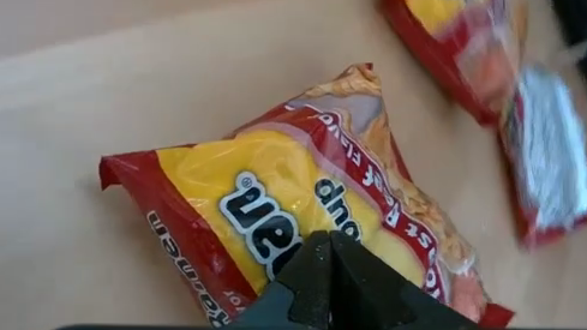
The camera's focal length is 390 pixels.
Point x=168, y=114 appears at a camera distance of 11.7 cm.
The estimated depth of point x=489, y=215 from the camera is 25.4 cm.
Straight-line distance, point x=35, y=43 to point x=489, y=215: 25.7 cm.
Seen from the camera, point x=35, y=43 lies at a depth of 9.6 cm.
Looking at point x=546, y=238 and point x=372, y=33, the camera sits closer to point x=372, y=33.
